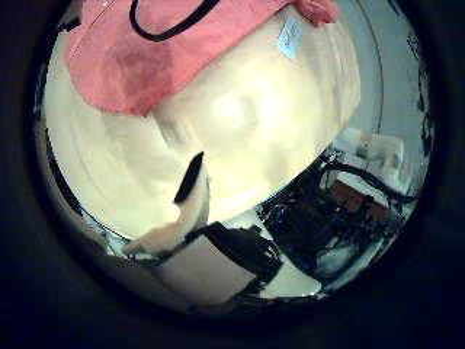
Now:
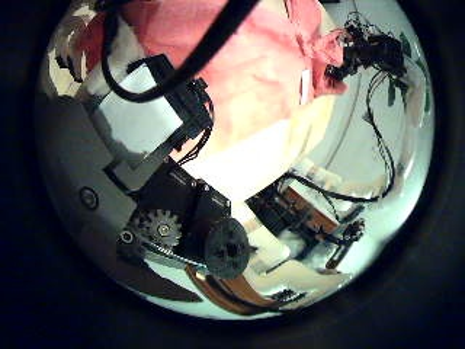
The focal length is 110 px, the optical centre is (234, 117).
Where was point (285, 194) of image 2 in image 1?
[333, 190]
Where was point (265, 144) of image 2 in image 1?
[224, 73]
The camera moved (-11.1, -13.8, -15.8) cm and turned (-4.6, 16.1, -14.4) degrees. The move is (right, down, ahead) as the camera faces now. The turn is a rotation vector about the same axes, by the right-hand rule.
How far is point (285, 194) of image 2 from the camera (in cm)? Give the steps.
Match in image 1: (333, 190)
Lens distortion: too large to triangulate
Estimated depth ≈ 142.3 cm
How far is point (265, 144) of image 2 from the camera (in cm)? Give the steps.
Match in image 1: (224, 73)
Lens distortion: small
With the camera's turn undone = (224, 73) rotated by (4.6, -16.1, 14.4) degrees = (204, 54)
Shift in y = 54 − 144 = -90 px
Pixels from centre = 54 − 117 = -63 px
Depth = (focal length × move down − pixels from centre × move ahead) / shift = (110 × (-13.8) − (-63) × (-15.8)) / (-90) = (-1518 − 995.4) / (-90) = -2513.4 / (-90) = 27.9 cm
